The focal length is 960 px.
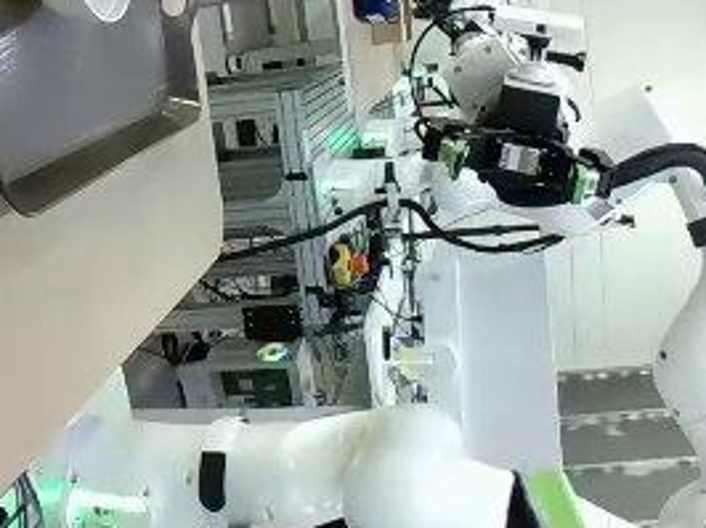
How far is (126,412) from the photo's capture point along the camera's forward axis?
1.039m

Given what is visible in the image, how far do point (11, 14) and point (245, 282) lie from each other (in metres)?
1.951

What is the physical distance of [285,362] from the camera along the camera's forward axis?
321.2 cm

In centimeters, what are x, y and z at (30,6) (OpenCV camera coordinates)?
(-22.1, -17.5, 61.9)

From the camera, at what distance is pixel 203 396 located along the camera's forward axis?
11.456 ft

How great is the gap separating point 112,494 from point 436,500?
0.311 meters

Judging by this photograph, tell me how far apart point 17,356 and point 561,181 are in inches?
19.09

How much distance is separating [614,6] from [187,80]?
185.46 inches

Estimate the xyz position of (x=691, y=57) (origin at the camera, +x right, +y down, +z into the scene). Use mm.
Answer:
(1913, -1148, 5117)

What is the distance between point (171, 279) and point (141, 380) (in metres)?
2.257

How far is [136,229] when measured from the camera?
80.3 centimetres

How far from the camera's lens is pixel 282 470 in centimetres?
90.2

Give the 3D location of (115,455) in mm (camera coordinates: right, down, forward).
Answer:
(-232, 190, 917)

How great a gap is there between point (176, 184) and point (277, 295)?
1615 mm

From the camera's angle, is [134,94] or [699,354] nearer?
[134,94]

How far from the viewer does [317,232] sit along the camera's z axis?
2.337 metres

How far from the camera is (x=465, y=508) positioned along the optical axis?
853 millimetres

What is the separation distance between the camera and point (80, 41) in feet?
2.279

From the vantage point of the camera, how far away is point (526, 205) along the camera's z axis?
2.770ft
